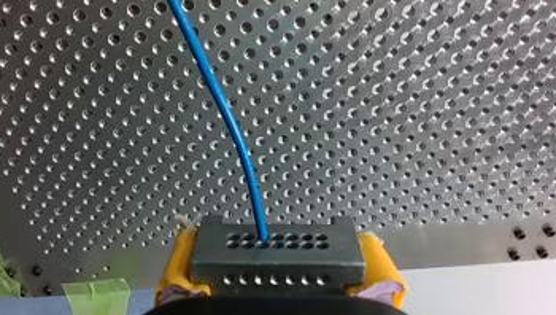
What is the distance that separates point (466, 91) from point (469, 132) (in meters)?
0.04

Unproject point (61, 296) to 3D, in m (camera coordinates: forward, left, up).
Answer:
(0.540, 0.248, -0.159)

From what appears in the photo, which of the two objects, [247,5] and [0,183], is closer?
[247,5]

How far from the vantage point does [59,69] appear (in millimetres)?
375

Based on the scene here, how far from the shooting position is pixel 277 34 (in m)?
0.36

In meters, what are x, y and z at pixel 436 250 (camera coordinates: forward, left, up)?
(0.497, -0.164, -0.097)

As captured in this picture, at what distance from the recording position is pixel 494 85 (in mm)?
392

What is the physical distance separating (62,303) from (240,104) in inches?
13.66

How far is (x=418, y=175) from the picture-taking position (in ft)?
1.45

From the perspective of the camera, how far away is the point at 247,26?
364 millimetres

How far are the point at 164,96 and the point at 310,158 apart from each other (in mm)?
137

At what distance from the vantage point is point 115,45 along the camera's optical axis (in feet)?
1.20

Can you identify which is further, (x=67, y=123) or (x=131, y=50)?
(x=67, y=123)

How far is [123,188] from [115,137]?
2.17 inches

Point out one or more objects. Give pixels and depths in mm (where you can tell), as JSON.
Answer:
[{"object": "blue cable", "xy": [226, 113]}, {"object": "grey connector", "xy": [278, 252]}, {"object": "perforated table", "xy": [412, 89], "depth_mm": 393}]

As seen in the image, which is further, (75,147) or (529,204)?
(529,204)

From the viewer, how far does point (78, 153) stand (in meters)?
0.42

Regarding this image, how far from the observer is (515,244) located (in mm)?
494
